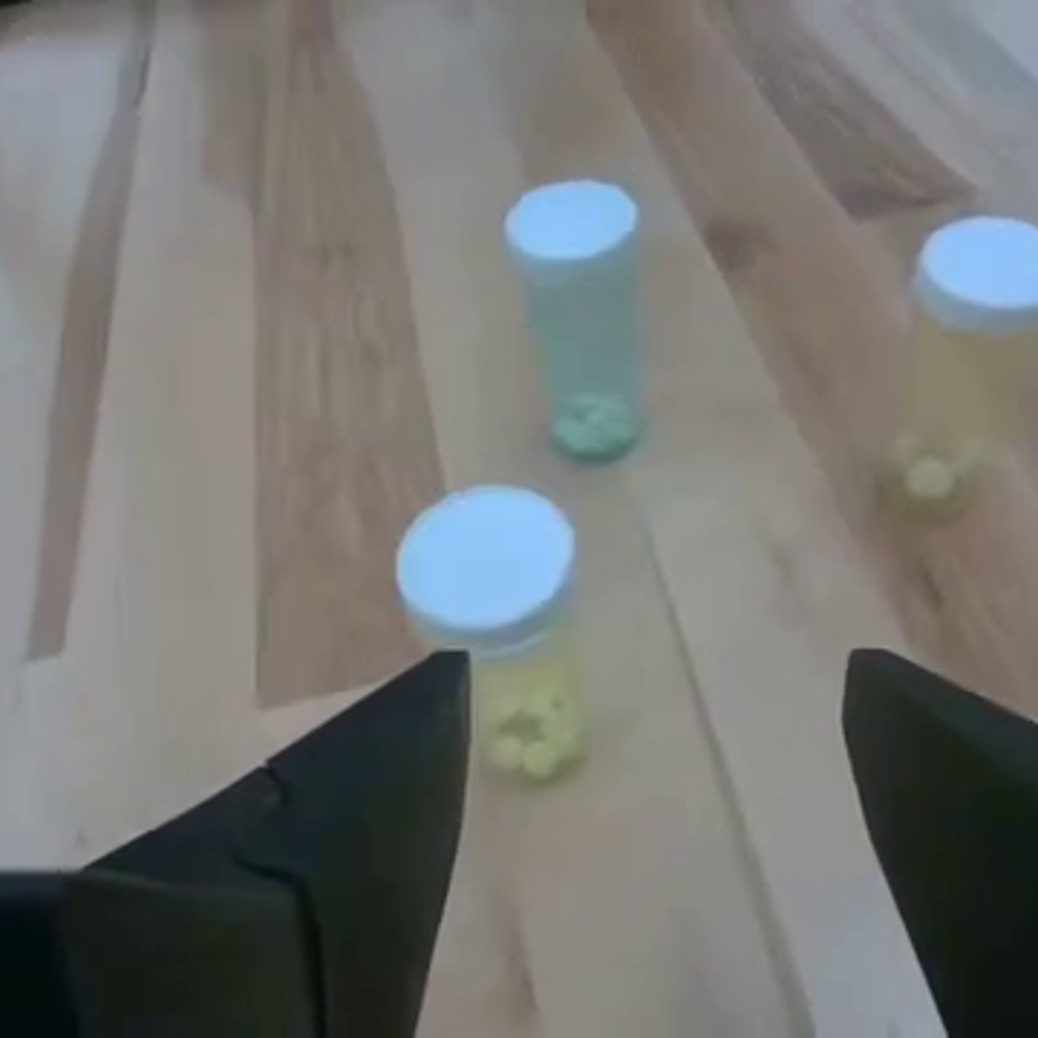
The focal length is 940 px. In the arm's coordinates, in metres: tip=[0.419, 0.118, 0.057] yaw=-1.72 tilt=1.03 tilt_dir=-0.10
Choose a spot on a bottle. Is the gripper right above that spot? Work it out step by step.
Bottle: pixel (488, 546)
Spot straight below the gripper: (664, 878)
Error right in the picture ≈ -0.023 m
Error up in the picture ≈ 0.030 m
Picture right, in the arm's axes = (cos(yaw), sin(yaw)) = (cos(-1.72), sin(-1.72)) = (-0.149, -0.989)
Picture up, in the arm's axes = (-sin(yaw), cos(yaw)) = (0.989, -0.149)
Move = error right · picture right + error up · picture up = -0.023 · (-0.149, -0.989) + 0.030 · (0.989, -0.149) = (0.033, 0.018) m
Goal = tip + move = (0.419, 0.118) + (0.033, 0.018) = (0.452, 0.136) m
Distance to move = √(0.033² + 0.018²) = 0.038 m
Lined up (within 0.02 m)? 0.038 ≥ 0.02, so no
